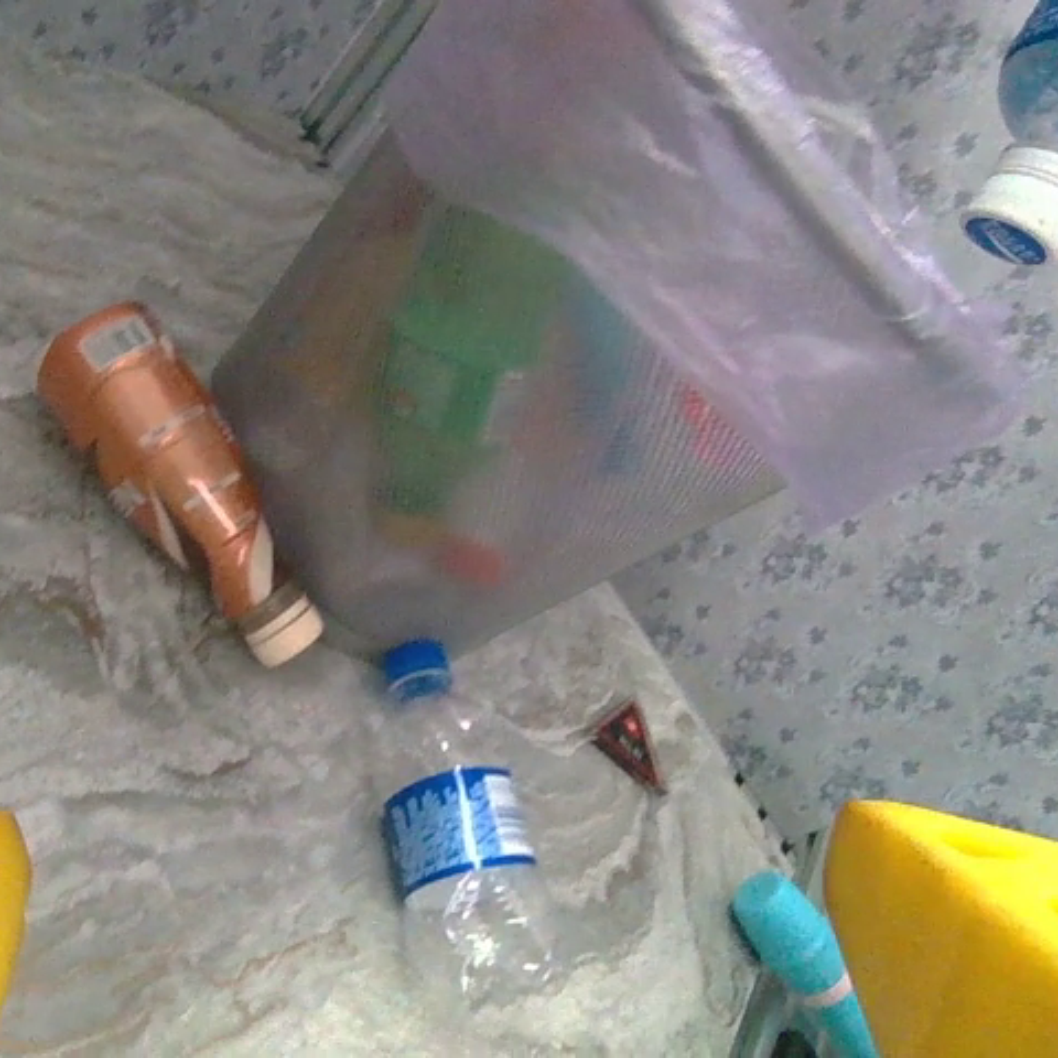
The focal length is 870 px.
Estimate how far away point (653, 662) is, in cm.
63.2
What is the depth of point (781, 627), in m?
0.669
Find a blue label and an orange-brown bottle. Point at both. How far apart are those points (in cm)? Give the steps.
Blue label: at (450, 825), depth ≈ 34.8 cm
Orange-brown bottle: at (117, 384), depth ≈ 34.4 cm
Difference across the image ≈ 22.1 cm
Depth difference = 34.8 - 34.4 = 0.4 cm
Straight-line distance = sqrt(difference across the image^2 + depth difference^2) = sqrt(22.1^2 + 0.4^2) = 22.1 cm
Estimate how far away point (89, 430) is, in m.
0.349
